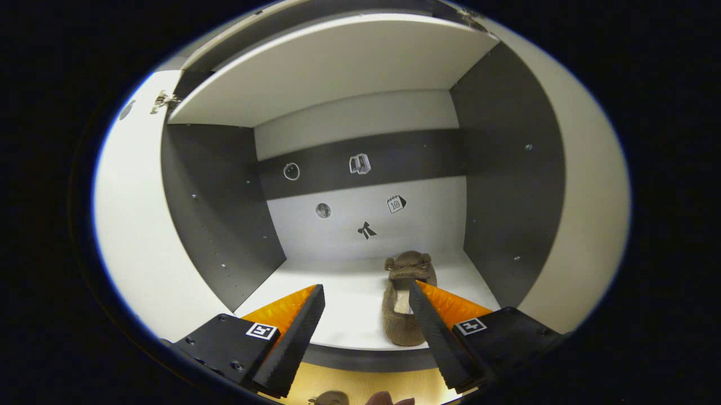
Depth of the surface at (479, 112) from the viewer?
Around 212 mm.
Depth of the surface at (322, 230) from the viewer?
Around 456 mm.
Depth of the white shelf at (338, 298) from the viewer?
Around 312 mm.
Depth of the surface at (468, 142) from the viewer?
Around 296 mm.
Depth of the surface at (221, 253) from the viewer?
Around 265 mm.
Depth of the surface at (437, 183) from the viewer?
Around 377 mm.
